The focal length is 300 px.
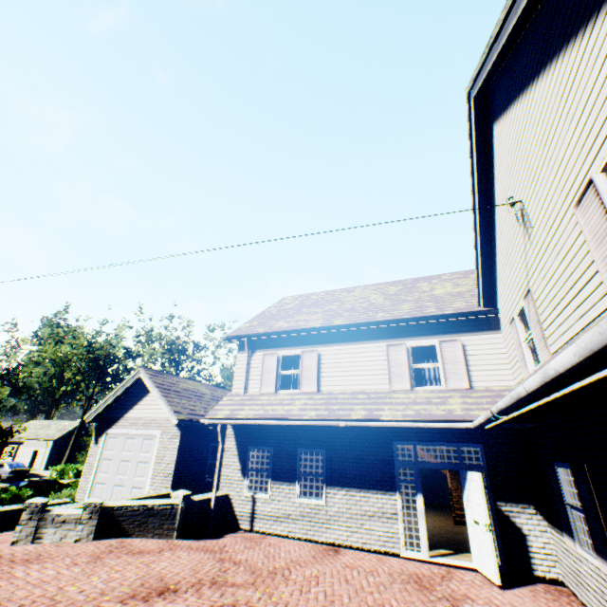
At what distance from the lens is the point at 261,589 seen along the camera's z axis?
6027 millimetres

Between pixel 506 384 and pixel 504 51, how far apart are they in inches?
330

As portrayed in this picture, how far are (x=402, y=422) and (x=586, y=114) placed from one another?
744cm

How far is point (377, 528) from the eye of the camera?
8.94 meters

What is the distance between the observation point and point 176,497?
29.9 ft

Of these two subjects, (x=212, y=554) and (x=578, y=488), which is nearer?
(x=578, y=488)

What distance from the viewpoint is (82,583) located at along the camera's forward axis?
5.58 metres

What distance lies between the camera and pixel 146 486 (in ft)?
40.7

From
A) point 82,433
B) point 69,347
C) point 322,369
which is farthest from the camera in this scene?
point 82,433

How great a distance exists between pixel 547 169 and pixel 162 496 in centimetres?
1490

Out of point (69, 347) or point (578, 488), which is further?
point (69, 347)

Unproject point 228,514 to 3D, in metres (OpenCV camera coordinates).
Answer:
(-2.66, 7.45, 10.72)

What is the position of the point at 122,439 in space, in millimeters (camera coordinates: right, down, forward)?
(-8255, 6219, 13867)

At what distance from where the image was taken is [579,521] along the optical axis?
6195mm

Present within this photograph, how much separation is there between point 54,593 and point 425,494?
56.1 feet

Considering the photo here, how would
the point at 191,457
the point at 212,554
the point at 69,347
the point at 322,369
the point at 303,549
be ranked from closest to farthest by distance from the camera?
the point at 212,554, the point at 303,549, the point at 322,369, the point at 191,457, the point at 69,347

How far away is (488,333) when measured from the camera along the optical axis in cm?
991

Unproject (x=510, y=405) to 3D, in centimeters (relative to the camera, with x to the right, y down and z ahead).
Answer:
(262, 129, 383)

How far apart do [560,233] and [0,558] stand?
507 inches

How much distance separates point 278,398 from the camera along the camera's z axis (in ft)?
37.3

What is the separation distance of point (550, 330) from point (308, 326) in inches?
309

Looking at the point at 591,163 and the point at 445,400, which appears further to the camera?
the point at 445,400

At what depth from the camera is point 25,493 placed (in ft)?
46.5
